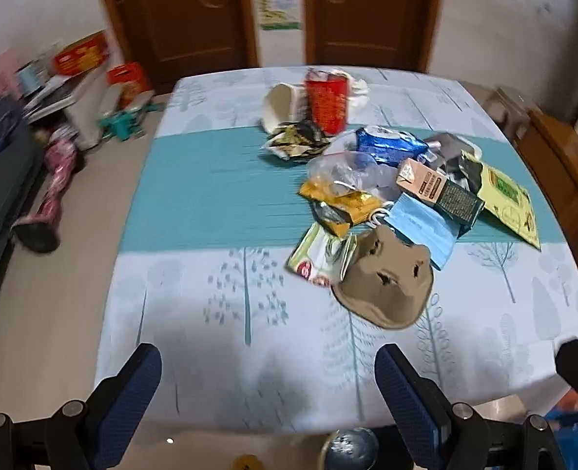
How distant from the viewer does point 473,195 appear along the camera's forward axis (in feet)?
0.96

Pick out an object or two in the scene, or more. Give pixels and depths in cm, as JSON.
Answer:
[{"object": "table", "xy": [217, 328], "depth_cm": 27.5}, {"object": "brown moulded paper tray", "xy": [388, 279], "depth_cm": 26.3}, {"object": "blue face mask", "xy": [424, 225], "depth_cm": 31.9}, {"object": "round bin", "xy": [356, 467], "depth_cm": 66.8}, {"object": "red carton", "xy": [327, 101], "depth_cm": 39.8}]

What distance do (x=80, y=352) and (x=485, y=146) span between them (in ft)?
4.40

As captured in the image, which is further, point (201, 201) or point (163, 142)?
point (163, 142)

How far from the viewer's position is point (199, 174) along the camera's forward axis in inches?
15.61

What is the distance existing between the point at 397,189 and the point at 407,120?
194mm

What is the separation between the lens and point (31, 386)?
2.456 feet

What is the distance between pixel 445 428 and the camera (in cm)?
6.5

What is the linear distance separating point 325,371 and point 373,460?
71.8 centimetres

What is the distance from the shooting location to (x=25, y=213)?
1.17 m

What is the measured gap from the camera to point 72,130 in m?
1.39

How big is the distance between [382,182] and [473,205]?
118 mm

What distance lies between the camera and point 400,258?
0.886 feet

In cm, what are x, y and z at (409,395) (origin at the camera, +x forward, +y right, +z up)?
(8.4, 4.2, -5.2)

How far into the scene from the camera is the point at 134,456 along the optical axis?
659 mm

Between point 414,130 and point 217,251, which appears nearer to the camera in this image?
point 217,251

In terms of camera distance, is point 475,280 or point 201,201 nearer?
point 475,280

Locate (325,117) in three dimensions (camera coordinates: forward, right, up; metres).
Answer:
(0.412, 0.054, 0.171)
